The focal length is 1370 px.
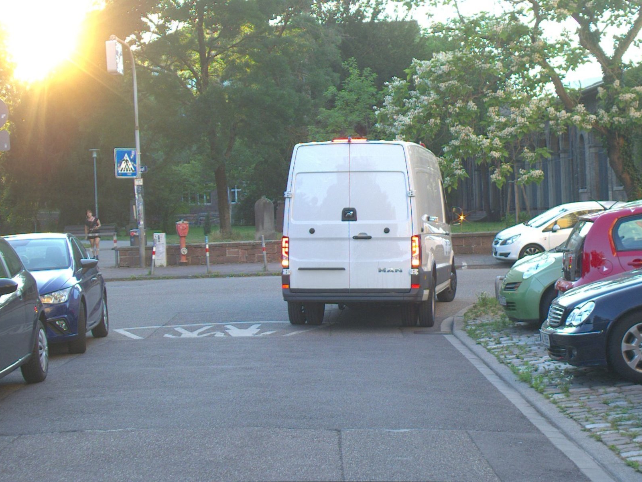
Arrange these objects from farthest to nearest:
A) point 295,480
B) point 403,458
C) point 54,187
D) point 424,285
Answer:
point 54,187
point 424,285
point 403,458
point 295,480

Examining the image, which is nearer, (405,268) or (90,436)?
(90,436)

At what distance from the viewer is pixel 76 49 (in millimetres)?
55163

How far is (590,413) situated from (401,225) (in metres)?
7.34

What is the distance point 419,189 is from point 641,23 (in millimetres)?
24705

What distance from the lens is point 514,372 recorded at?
14.1 m

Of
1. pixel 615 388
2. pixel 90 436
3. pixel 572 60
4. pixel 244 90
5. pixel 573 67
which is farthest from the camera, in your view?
pixel 244 90

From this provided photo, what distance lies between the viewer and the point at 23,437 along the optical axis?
1010 centimetres

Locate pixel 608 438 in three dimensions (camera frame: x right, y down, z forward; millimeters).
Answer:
(2088, 1428, 9984)

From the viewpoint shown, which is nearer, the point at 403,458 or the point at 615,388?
the point at 403,458

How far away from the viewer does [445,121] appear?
35.9 metres

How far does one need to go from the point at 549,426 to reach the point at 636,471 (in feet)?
6.79

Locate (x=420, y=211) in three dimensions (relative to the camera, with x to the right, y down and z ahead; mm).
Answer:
(1307, -381, 18092)

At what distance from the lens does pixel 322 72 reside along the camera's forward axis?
60076 millimetres

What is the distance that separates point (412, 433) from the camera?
10.2m

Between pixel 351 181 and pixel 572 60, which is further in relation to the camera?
pixel 572 60

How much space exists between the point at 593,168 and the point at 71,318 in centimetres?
4815

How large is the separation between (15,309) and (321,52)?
4561 centimetres

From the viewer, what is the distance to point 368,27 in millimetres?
78460

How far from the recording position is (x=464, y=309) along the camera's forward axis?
22514mm

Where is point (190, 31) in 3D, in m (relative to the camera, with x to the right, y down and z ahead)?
(-5.21, -8.29, 54.82)

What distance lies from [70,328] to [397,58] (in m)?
64.0

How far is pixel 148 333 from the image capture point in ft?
63.0
